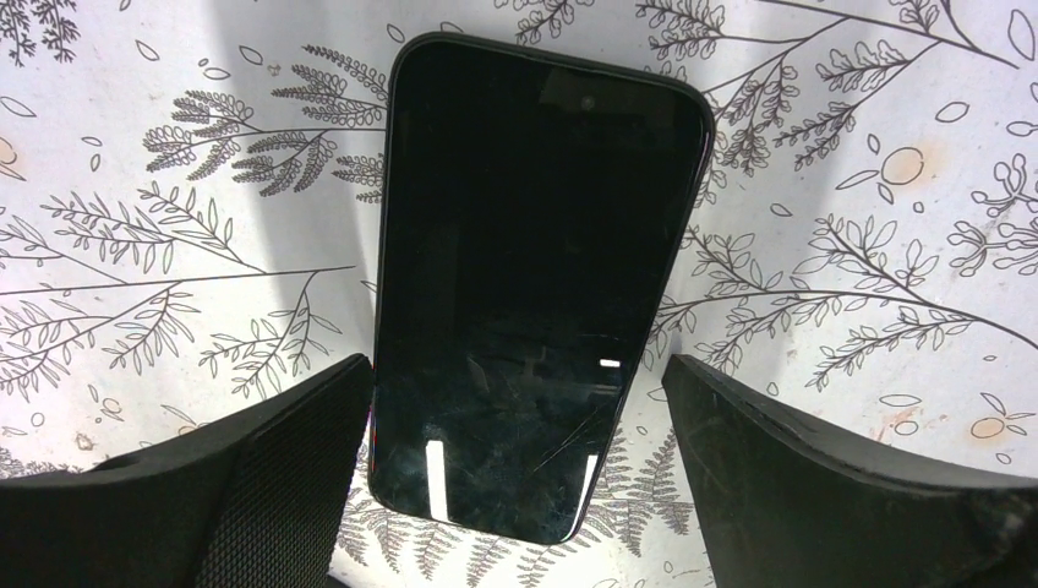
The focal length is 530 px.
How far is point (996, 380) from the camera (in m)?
0.146
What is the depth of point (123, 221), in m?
0.142
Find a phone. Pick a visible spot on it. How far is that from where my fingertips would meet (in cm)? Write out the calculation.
Where the fingertips would meet: pixel (521, 365), depth ≈ 14.9 cm
Phone: pixel (550, 146), depth ≈ 12.0 cm
Forward = object depth − fingertip depth = 12.0 − 14.9 = -2.9 cm
Right of the fingertips ≈ 0.7 cm
Down from the fingertips ≈ -5.3 cm
Distance = √(forward² + right² + down²) = √((-2.9)² + 0.7² + (-5.3)²) = 6.1 cm
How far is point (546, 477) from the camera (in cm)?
16.7
